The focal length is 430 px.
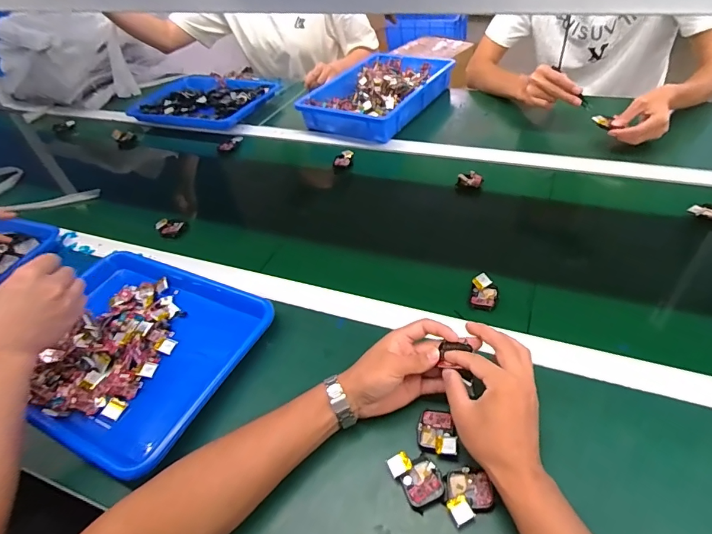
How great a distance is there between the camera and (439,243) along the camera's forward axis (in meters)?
1.37

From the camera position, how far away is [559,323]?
530 mm

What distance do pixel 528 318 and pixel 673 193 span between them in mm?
760

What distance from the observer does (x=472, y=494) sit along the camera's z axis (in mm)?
398

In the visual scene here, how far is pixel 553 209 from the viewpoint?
1.17m

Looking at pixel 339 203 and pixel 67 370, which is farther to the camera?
pixel 339 203

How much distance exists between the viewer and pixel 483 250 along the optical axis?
4.268 feet

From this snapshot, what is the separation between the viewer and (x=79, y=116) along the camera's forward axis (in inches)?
48.64

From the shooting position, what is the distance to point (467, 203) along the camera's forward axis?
1.29m

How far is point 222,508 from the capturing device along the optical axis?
396 millimetres

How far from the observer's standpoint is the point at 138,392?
1.775ft

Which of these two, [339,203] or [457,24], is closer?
[339,203]

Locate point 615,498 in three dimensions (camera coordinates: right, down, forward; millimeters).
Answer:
(251, 222, 389)

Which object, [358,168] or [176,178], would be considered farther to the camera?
[176,178]

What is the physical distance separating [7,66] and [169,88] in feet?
1.65

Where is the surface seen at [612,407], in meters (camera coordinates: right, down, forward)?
(0.272, 0.149, 0.428)

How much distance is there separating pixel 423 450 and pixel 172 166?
125.4cm

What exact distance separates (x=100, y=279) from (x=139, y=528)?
0.43 meters

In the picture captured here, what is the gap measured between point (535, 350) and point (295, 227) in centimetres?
129.4

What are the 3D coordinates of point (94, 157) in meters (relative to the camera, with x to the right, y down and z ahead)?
(-0.821, -0.347, 1.435)

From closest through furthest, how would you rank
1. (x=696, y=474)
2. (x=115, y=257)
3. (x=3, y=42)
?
(x=696, y=474) < (x=115, y=257) < (x=3, y=42)

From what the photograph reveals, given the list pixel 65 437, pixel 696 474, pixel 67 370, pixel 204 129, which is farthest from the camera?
pixel 204 129

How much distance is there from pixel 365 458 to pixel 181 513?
172mm
